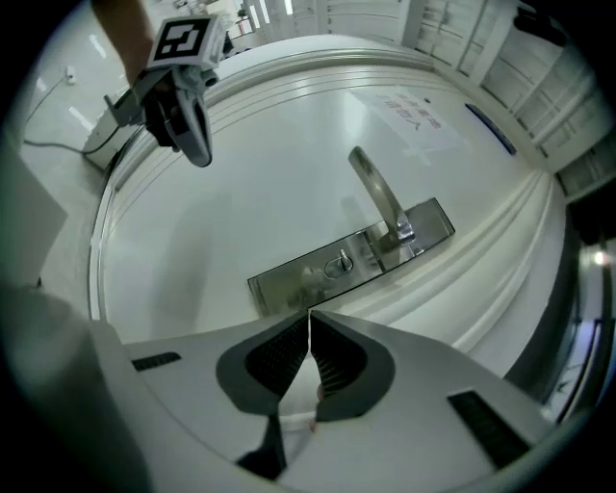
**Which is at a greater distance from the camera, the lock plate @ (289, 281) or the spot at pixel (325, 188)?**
The spot at pixel (325, 188).

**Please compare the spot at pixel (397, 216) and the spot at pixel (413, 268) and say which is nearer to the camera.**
The spot at pixel (397, 216).

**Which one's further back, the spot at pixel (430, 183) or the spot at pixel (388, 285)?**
The spot at pixel (430, 183).

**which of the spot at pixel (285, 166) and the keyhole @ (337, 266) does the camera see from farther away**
The spot at pixel (285, 166).

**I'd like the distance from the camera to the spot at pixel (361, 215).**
214 mm.

